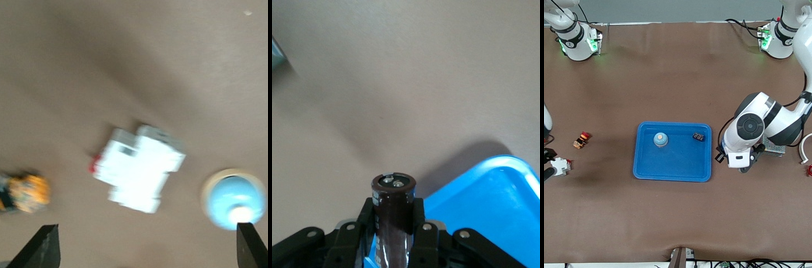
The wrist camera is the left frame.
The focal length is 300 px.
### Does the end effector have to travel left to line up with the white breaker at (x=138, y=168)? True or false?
true

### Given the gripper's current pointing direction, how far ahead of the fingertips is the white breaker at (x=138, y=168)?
about 5.0 inches

